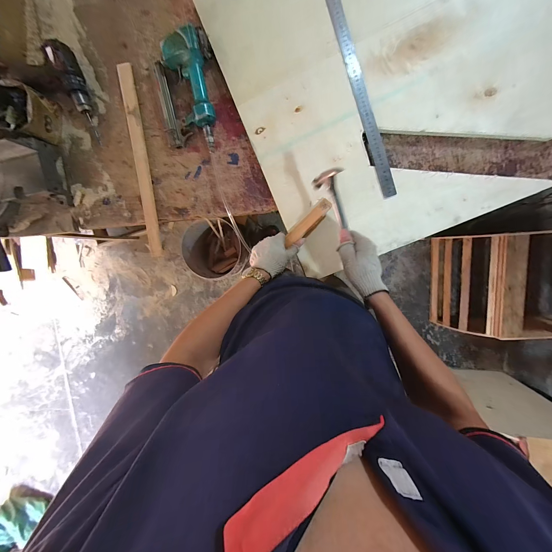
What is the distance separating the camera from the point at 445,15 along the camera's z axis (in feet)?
1.673

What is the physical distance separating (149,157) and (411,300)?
1339 millimetres

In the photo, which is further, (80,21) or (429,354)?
(80,21)

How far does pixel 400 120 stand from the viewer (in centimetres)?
54.3

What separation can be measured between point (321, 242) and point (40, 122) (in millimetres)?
724

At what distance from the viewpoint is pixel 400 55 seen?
0.519m

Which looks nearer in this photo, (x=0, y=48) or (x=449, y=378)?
(x=449, y=378)

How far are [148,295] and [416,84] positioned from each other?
1492 millimetres

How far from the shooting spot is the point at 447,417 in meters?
0.364

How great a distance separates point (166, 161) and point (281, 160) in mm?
298

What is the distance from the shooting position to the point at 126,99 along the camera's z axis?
582mm

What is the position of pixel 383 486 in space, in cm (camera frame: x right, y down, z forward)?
(7.3, 14.3, 16.1)

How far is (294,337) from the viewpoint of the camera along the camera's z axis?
317 millimetres

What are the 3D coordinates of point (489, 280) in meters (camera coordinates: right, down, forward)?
(0.949, 0.021, 1.055)

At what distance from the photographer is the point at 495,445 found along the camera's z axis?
289 mm

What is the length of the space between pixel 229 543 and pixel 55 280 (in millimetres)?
1788

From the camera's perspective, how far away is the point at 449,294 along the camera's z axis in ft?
3.812

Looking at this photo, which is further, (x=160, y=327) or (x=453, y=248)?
(x=160, y=327)

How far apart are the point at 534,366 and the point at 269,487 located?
179.0 centimetres

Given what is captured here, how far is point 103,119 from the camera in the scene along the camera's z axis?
1.978 feet

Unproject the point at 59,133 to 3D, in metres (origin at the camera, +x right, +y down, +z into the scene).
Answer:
(-0.549, -0.363, 0.604)

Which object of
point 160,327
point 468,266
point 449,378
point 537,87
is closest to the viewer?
point 449,378

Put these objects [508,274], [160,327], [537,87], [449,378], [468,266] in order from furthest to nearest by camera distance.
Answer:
[160,327] > [468,266] > [508,274] > [537,87] > [449,378]
